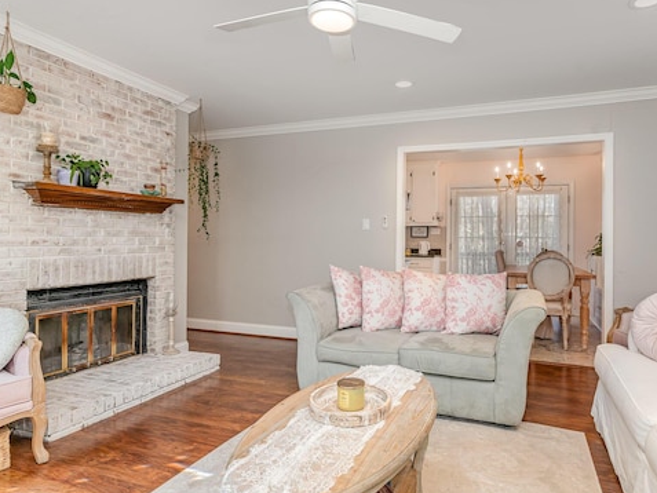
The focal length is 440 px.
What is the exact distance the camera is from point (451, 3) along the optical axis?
2392 mm

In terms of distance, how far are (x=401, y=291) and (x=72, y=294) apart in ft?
8.23

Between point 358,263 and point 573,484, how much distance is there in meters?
3.15

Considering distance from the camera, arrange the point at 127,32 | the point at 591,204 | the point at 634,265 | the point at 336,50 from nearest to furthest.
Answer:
the point at 336,50, the point at 127,32, the point at 634,265, the point at 591,204

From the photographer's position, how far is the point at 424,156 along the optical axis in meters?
5.40

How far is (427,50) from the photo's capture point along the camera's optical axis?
3.02 m

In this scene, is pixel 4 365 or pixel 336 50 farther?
pixel 4 365

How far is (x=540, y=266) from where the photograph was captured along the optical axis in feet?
14.1

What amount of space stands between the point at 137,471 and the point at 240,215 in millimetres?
3581

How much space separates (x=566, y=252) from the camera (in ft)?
21.2

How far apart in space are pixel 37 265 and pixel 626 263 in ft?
15.5

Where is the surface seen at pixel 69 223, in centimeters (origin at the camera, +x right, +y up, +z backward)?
(-190, 18, -349)

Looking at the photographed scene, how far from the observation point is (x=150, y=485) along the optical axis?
220 centimetres

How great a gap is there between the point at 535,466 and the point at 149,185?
3.58 metres

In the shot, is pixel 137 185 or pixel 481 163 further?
pixel 481 163

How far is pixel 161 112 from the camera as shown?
424 cm

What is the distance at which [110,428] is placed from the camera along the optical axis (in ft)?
9.40

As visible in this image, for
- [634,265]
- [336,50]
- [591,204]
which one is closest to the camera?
[336,50]

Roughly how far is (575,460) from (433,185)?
15.4ft

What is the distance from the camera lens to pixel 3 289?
3.08 m

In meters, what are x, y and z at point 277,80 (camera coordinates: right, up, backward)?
(-0.42, 1.42, -3.78)

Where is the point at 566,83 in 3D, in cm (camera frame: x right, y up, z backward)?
(205, 140, -353)

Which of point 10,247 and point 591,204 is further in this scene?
point 591,204
